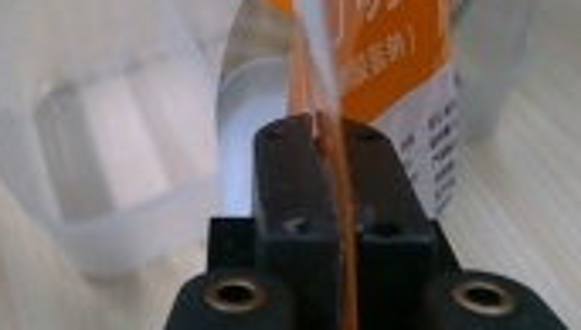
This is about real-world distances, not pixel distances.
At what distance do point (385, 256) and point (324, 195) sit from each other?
13mm

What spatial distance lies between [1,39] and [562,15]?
0.978 feet

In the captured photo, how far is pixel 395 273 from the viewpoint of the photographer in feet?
0.253

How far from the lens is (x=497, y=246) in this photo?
1.058ft

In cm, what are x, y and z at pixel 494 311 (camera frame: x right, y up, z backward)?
(1.9, -1.3, -7.0)

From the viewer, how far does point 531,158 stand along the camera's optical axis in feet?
1.155

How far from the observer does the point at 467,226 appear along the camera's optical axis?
12.95 inches

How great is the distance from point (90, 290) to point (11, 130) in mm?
84

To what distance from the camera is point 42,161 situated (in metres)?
0.354

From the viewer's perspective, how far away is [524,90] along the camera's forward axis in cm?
38.0

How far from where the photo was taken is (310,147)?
0.099 m

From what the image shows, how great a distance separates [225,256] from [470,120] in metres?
0.263

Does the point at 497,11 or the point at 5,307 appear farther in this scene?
the point at 497,11

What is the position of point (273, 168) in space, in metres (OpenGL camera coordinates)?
(-0.002, 0.000, -0.092)

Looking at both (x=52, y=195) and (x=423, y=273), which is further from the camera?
(x=52, y=195)

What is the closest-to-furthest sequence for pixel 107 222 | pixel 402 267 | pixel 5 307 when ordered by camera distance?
pixel 402 267, pixel 107 222, pixel 5 307

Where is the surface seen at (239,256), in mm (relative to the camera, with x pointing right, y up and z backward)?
(-6, -11, -90)

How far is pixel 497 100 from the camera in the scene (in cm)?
33.1

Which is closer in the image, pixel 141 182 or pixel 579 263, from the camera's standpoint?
pixel 579 263

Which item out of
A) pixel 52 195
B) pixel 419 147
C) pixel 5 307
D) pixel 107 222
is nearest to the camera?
pixel 419 147

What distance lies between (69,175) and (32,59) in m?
0.065

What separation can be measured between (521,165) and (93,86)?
21.8 cm

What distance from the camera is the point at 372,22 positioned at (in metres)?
0.116
